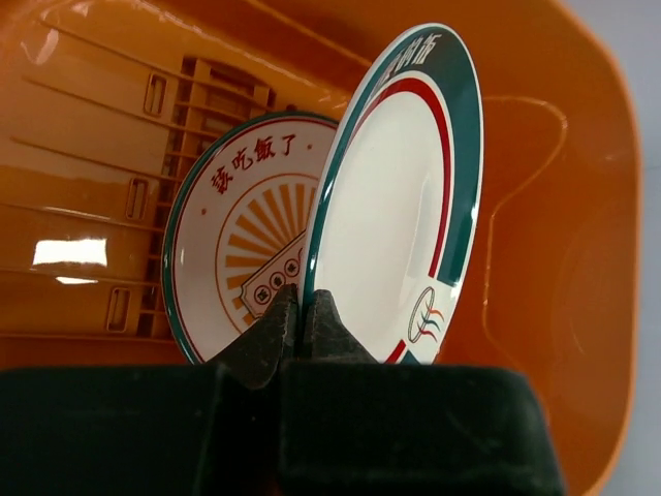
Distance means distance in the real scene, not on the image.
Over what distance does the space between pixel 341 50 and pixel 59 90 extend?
0.17 metres

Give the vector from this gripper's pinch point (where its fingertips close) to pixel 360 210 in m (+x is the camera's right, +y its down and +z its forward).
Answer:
(0.022, -0.035, 0.027)

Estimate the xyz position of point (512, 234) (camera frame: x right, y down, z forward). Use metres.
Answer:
(0.157, -0.015, 0.334)

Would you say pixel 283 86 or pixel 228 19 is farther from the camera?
pixel 283 86

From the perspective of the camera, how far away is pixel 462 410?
3.2 centimetres

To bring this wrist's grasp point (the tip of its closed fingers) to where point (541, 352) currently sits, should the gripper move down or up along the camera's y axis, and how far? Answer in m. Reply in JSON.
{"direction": "down", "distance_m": 0.058}

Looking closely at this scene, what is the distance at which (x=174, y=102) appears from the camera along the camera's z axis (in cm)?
24.3

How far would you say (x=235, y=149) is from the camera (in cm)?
23.4

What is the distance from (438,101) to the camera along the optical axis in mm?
201

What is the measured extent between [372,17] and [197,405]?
0.26m

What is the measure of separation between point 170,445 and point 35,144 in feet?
0.75

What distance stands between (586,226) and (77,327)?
0.33 meters

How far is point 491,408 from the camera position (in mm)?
32

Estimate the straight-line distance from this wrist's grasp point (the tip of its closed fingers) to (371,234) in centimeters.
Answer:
5.3

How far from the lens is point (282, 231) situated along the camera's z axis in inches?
9.77

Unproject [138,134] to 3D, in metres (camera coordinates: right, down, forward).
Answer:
(-0.106, -0.067, 0.232)

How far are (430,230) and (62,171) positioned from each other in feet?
0.66

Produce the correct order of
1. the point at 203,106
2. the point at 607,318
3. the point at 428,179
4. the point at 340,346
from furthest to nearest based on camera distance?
the point at 607,318 > the point at 203,106 > the point at 428,179 > the point at 340,346

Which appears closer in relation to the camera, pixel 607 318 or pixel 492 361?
pixel 607 318

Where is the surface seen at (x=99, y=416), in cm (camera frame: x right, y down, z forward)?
(-1.8, 1.3, 3.2)

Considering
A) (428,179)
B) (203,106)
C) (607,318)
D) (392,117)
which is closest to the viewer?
(392,117)

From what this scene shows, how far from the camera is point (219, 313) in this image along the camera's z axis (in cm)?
22.7

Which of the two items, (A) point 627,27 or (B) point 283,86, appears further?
(A) point 627,27

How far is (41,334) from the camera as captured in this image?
0.20m

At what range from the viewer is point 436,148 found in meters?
0.22

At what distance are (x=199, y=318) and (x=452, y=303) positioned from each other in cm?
15.0

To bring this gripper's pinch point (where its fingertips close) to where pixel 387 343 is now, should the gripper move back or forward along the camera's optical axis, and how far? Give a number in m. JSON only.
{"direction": "forward", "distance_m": 0.063}
